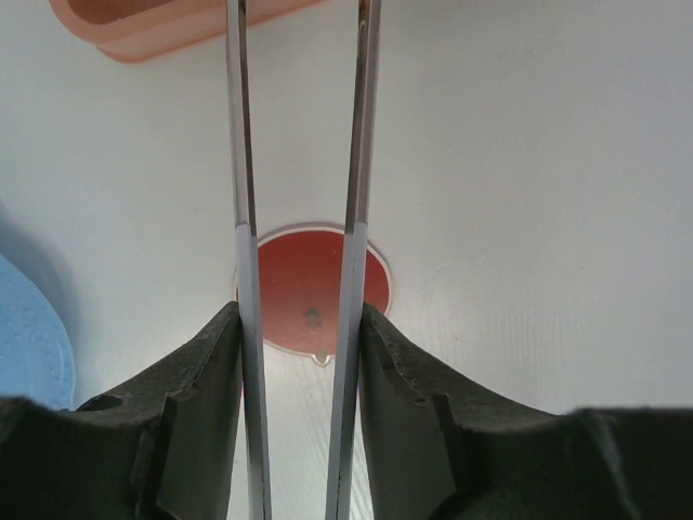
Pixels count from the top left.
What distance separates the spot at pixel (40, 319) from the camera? 25.0 centimetres
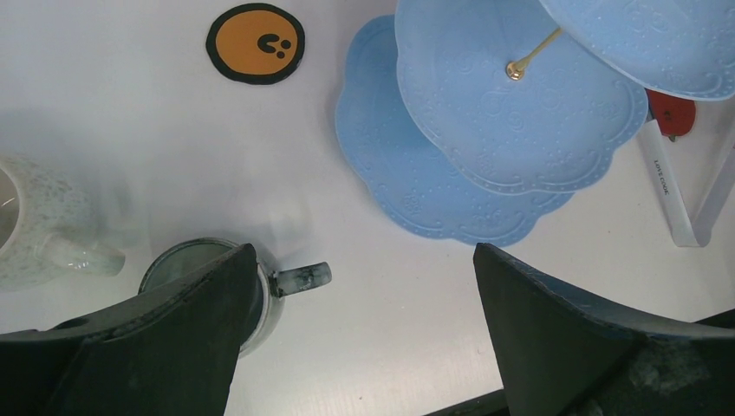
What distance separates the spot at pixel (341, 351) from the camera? 32.9 centimetres
